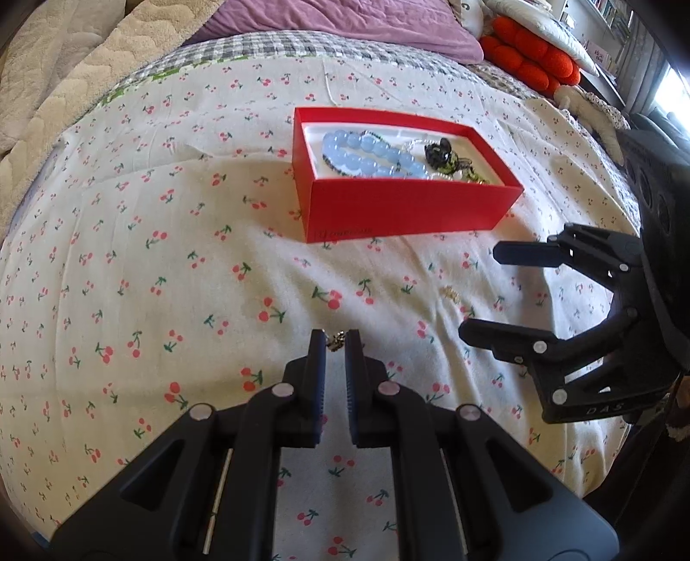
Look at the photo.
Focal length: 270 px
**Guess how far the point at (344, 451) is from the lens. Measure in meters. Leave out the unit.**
0.118

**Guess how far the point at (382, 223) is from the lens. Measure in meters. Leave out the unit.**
0.179

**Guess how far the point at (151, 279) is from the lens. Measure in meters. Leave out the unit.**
0.147

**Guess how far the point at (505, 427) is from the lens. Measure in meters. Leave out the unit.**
0.130

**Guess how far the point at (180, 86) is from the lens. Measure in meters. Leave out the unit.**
0.236

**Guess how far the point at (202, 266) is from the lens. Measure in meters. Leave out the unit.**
0.154

